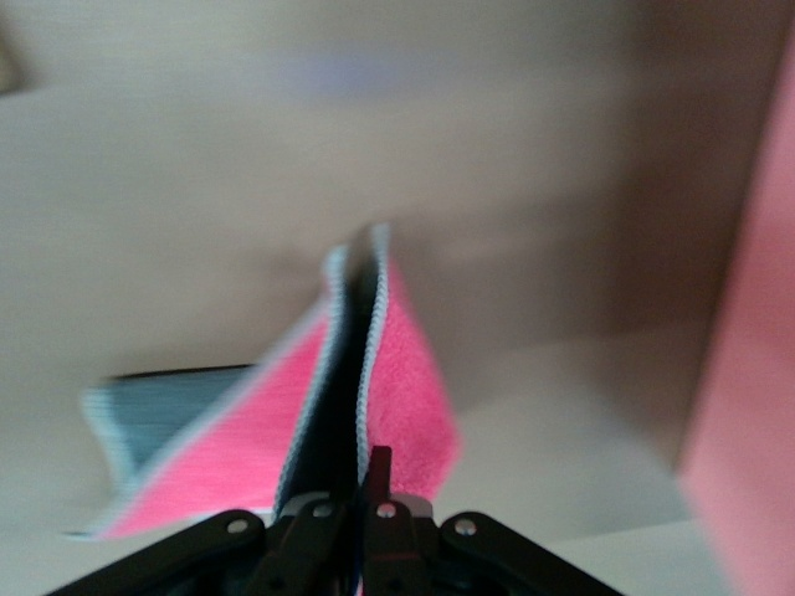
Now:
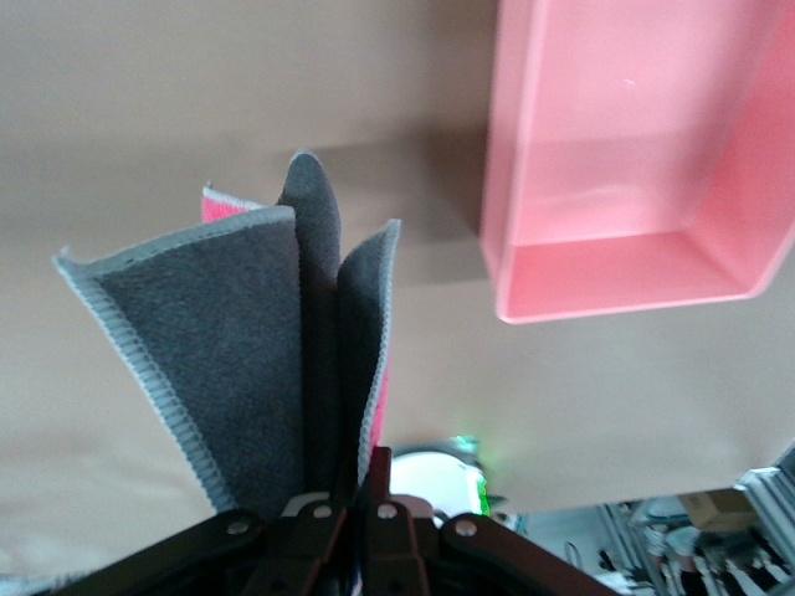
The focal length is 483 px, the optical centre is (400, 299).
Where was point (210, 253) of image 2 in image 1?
moved
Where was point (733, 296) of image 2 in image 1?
out of view
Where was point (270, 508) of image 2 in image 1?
moved
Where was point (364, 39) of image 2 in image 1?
[509, 226]
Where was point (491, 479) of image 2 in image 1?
out of view
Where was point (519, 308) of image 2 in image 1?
out of view
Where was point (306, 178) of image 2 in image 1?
moved
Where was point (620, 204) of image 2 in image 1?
out of view
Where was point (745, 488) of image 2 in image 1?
out of view
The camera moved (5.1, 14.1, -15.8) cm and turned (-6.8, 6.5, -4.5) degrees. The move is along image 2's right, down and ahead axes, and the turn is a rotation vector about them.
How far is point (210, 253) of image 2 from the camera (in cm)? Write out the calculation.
Same point in image 1: it moved, so can't triangulate
Estimated depth ≈ 13.1 cm
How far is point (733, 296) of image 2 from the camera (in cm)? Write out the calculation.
Same point in image 1: out of view, so can't triangulate
Estimated depth ≈ 42.5 cm
